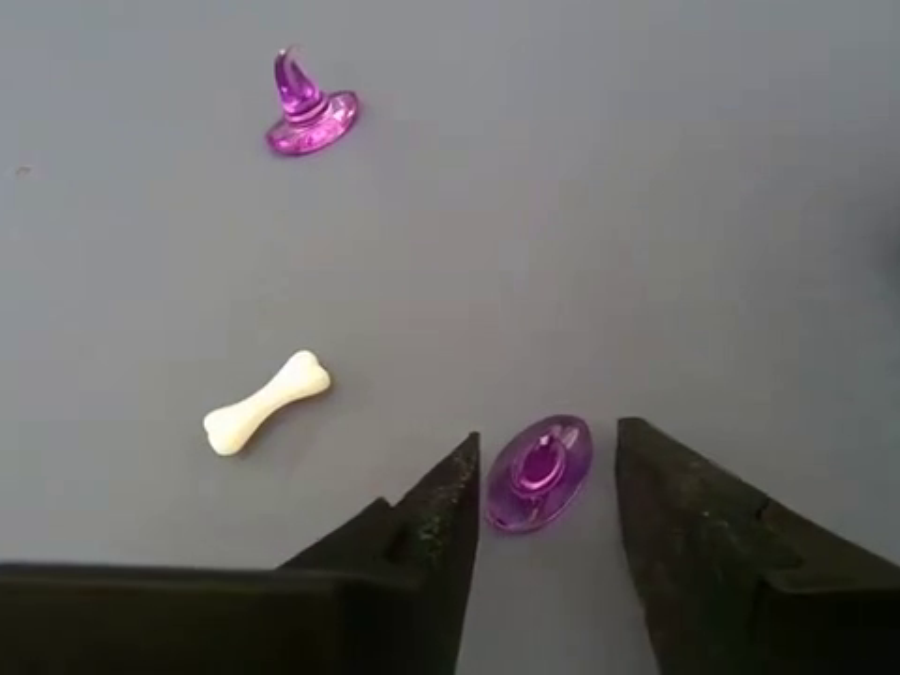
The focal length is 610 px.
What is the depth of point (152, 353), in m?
0.127
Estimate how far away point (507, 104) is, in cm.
14.7
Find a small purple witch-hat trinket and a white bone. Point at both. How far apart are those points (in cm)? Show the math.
Small purple witch-hat trinket: at (539, 475), depth: about 10.8 cm
White bone: at (269, 405), depth: about 11.5 cm
Gap in the image plane: about 5.2 cm
Depth gap = 11.5 - 10.8 = 0.7 cm
Distance = sqrt(gap in the image plane^2 + depth gap^2) = sqrt(5.2^2 + 0.7^2) = 5.2 cm
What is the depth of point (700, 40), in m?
0.150
